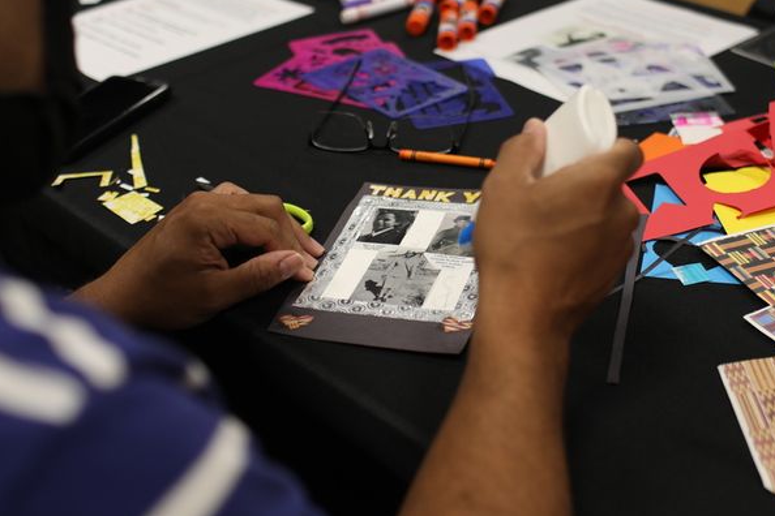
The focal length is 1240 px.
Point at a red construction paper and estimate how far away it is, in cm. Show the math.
Location: (701, 193)
Opposite edges: (632, 201), (774, 171)
Size in pixels = √((774 - 632)² + (201 - 171)²) = 145 px
True size ≈ 11.2 cm
Depth = focal length · true size / size in pixels = 1240 · 11.2 / 145 = 95.8 cm
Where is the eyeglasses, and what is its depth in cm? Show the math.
Location: (393, 140)
Opposite edges: (309, 133), (467, 125)
Size in pixels = √((467 - 309)² + (133 - 125)²) = 158 px
True size ≈ 13.5 cm
Depth = focal length · true size / size in pixels = 1240 · 13.5 / 158 = 105.9 cm
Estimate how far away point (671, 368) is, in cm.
81.0
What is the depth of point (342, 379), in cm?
81.1
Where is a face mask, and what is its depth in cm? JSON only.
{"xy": [22, 115], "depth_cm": 70.0}
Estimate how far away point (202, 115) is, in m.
1.112
